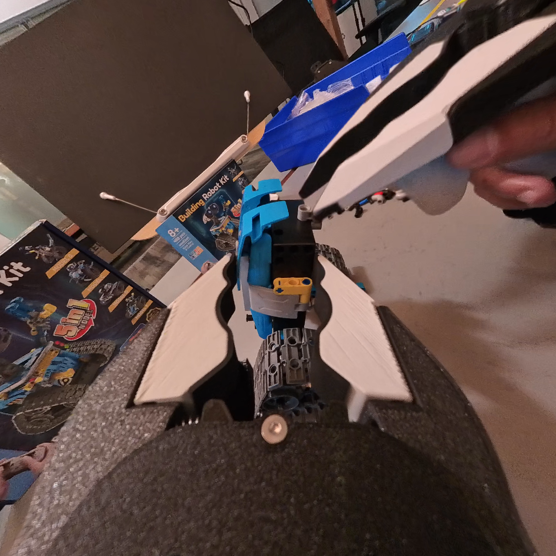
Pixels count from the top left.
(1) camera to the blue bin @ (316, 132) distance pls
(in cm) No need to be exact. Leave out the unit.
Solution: 47
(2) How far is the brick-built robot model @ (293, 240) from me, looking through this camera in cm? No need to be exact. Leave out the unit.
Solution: 13
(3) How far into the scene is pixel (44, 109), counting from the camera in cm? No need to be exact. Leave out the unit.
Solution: 34
